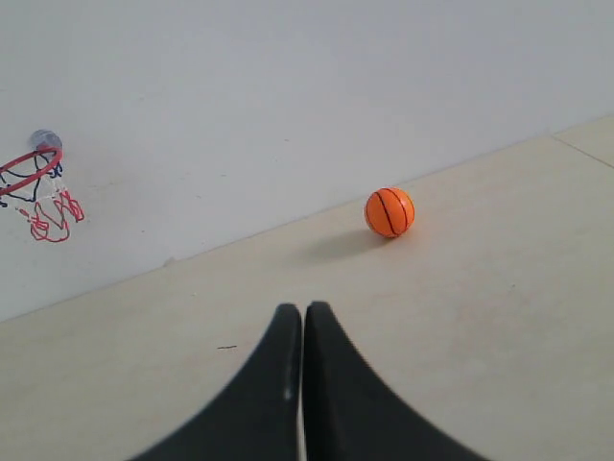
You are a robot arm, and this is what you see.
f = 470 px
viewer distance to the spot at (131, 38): 22.8 inches
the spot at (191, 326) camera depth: 22.2 inches
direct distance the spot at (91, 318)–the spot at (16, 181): 8.4 inches
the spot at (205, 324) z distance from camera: 22.0 inches
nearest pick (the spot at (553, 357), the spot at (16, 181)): the spot at (553, 357)
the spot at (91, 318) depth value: 26.3 inches
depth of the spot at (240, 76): 24.0 inches
